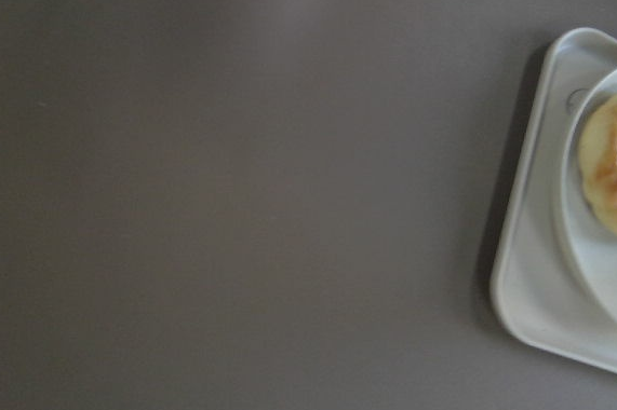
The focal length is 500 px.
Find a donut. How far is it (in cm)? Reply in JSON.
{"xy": [616, 130], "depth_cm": 33.6}
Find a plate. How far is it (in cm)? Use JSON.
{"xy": [608, 262], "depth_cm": 34.4}
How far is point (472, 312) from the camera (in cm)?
30.2
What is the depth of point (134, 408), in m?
0.235
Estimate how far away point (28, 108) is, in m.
0.227
